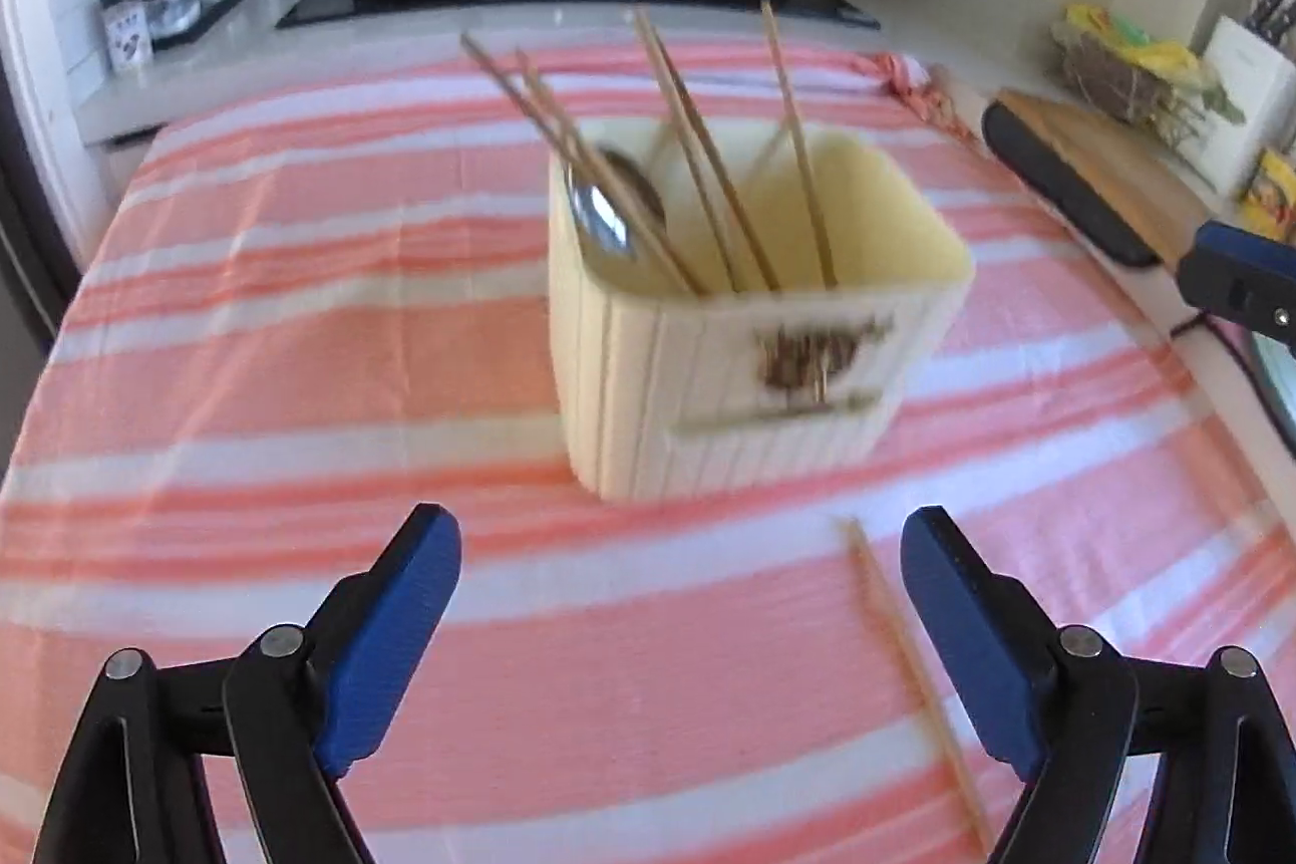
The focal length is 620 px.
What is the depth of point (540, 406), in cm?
30.5
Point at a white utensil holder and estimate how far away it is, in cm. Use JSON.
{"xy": [729, 389], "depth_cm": 22.3}
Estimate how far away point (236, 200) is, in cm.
38.7
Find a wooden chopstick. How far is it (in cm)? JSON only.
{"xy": [795, 126], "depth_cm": 29.0}
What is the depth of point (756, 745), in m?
0.20
